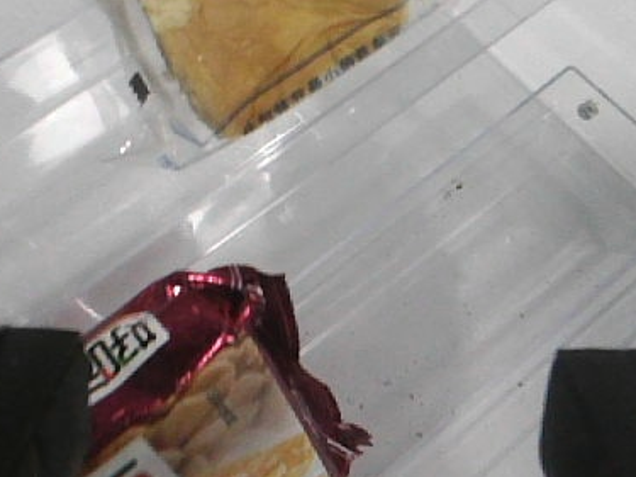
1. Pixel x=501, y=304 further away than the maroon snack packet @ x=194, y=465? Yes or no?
Yes
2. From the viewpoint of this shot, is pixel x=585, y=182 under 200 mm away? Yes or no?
No
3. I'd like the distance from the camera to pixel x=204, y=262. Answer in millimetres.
Close to 354 mm.
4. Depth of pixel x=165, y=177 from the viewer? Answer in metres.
About 0.37 m from the camera.
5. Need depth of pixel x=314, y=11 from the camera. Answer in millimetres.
The camera is 235 mm from pixel x=314, y=11.
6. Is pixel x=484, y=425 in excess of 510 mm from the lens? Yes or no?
No
